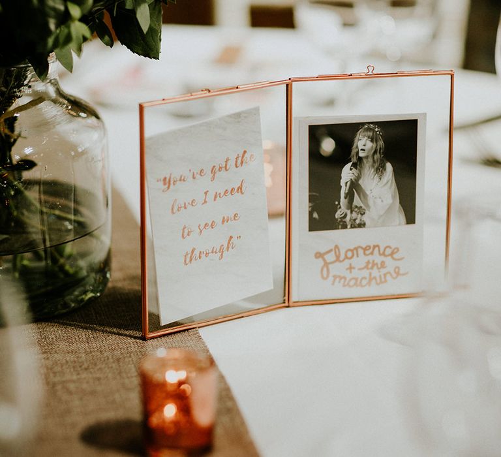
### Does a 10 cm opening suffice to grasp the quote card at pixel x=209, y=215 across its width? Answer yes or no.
yes

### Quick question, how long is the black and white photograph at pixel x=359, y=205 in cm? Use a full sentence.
Measured end to end, the black and white photograph at pixel x=359, y=205 is approximately 13.3 cm.

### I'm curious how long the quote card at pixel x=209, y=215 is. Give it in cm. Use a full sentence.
The object referred to as the quote card at pixel x=209, y=215 is roughly 13.3 cm long.

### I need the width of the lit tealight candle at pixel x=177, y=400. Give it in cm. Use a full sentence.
Edge to edge, the lit tealight candle at pixel x=177, y=400 spans 5.6 cm.

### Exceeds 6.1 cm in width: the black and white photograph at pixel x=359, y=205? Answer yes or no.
yes

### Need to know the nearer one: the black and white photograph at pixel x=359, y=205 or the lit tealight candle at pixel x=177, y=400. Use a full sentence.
Looking at the black and white photograph at pixel x=359, y=205 and the lit tealight candle at pixel x=177, y=400, what sits nearer the lens is the lit tealight candle.

